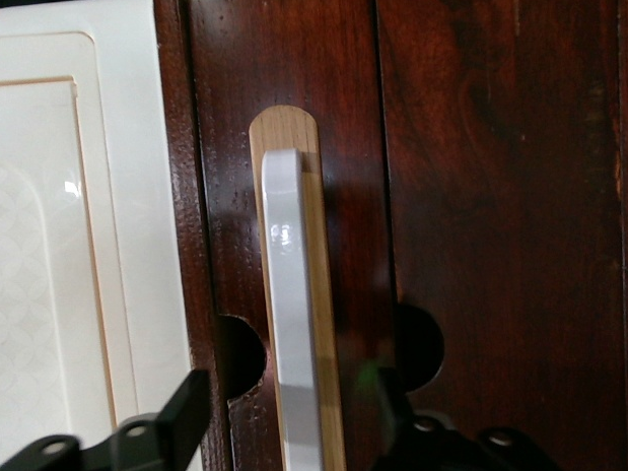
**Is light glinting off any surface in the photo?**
Yes, light is glinting off some of the shiny surfaces.

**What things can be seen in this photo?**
White handle on a light wood strip, dark wood panels with rounded cut-outs, white panel, black gripper fingers

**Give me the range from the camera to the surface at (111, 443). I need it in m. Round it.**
0.10 m

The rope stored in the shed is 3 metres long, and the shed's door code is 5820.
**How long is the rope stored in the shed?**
3 metres

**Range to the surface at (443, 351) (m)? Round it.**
0.17 m

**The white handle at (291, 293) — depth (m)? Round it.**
0.14 m

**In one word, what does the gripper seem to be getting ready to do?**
Grasping

